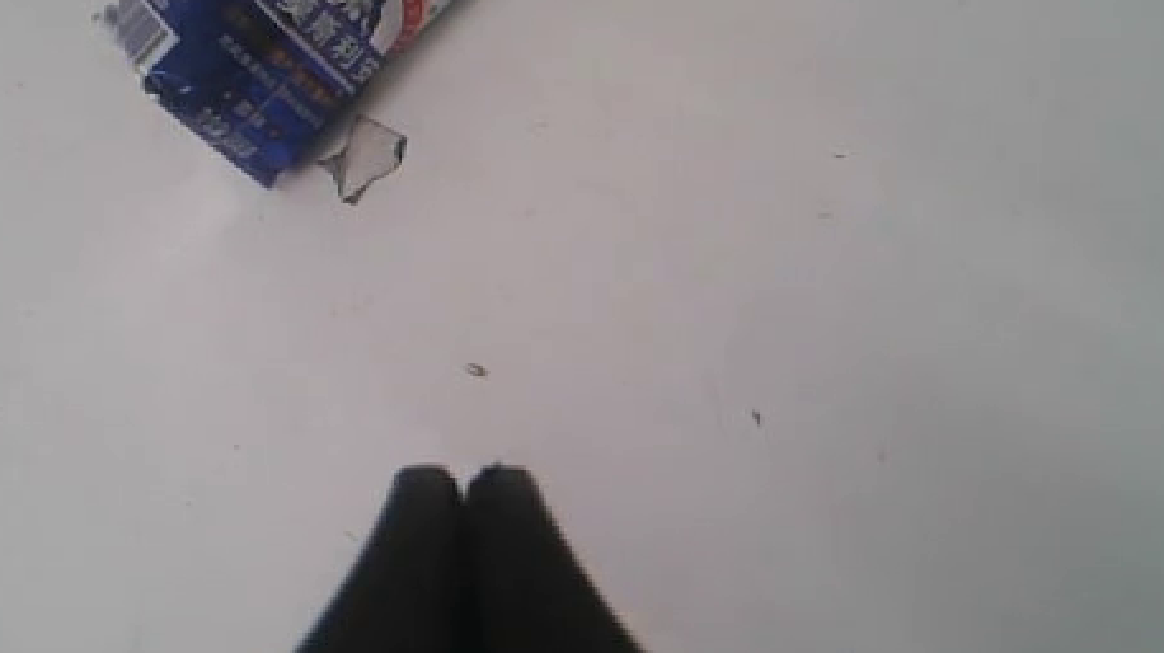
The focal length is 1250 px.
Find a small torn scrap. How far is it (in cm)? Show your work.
Pixel: (374, 153)
Opposite edges: (338, 190), (390, 128)
Size in the image = sqrt((390 - 338)^2 + (190 - 128)^2) = 81 px
Actual size: about 1.9 cm
Distance = focal length * actual size / size in the image = 1250 * 1.9 / 81 = 29.3 cm
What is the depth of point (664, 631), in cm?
19.7
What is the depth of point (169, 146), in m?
0.327
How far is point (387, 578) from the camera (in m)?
0.093
